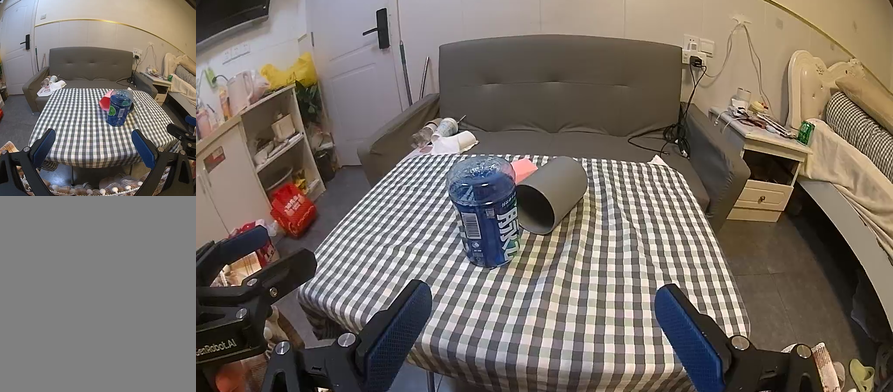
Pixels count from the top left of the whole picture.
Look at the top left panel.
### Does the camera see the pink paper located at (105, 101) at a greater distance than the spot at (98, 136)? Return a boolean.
True

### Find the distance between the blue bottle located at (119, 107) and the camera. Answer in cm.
26.1 cm.

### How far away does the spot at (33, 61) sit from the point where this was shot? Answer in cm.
110.4 cm.

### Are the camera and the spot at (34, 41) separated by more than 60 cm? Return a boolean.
True

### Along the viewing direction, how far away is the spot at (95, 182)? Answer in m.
0.463 m.

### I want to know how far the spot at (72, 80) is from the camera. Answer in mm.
1188 mm.

